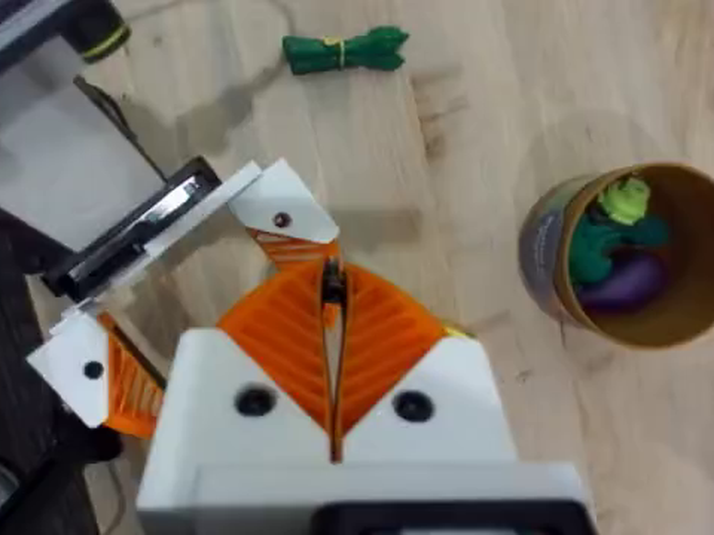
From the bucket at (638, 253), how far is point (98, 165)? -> approximately 43.3 cm
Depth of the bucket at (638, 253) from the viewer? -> approximately 48.1 cm
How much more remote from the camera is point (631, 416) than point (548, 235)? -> approximately 10.2 cm
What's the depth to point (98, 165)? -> approximately 23.4 cm
